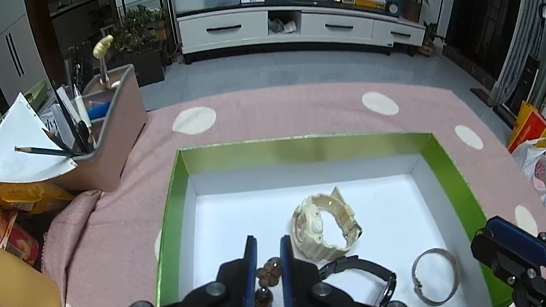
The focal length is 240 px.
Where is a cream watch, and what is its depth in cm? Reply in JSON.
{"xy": [307, 228], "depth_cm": 19.9}
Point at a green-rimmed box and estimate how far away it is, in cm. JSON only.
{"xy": [411, 199], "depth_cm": 25.8}
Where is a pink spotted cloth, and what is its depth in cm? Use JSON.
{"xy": [100, 257], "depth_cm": 21.6}
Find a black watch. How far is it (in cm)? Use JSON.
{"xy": [340, 264], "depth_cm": 19.9}
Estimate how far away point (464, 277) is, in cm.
17.6
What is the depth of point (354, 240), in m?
0.210
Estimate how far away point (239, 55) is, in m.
1.610
